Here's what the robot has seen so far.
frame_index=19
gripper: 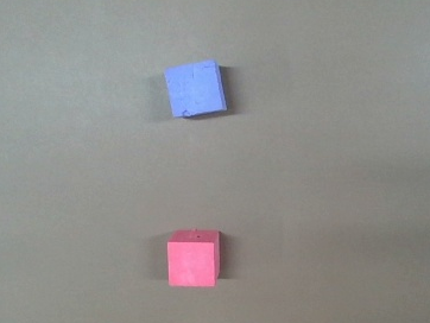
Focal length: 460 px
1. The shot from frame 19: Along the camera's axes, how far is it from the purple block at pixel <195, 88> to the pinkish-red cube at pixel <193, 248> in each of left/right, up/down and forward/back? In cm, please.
0.7 centimetres to the left, then 19.4 centimetres down, then 3.6 centimetres forward.
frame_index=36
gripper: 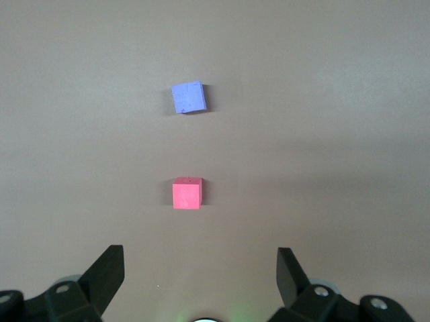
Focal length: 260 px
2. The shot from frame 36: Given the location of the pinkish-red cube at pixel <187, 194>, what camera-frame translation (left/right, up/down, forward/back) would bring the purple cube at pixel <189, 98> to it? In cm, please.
0.7 centimetres to the left, then 20.6 centimetres down, then 4.1 centimetres forward.
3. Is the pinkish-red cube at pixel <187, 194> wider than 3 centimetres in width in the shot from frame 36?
Yes.
